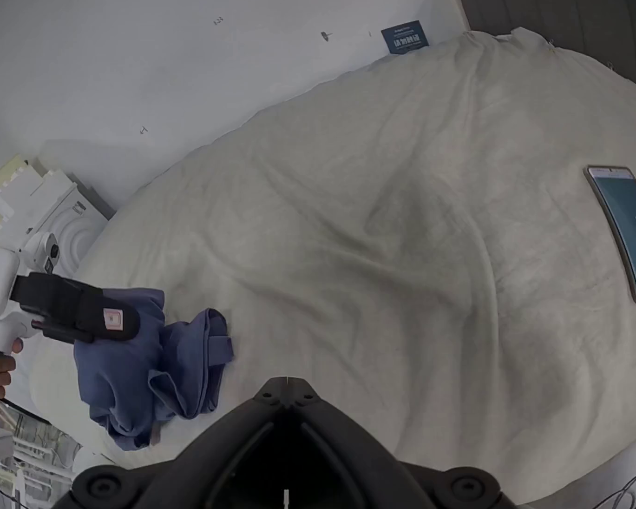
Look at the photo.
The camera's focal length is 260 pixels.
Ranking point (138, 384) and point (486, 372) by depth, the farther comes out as point (138, 384).
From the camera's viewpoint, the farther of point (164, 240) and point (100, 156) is point (100, 156).
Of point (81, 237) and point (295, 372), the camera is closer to point (295, 372).
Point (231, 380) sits twenty-two centimetres from the camera.
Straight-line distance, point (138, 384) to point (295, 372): fifteen centimetres.
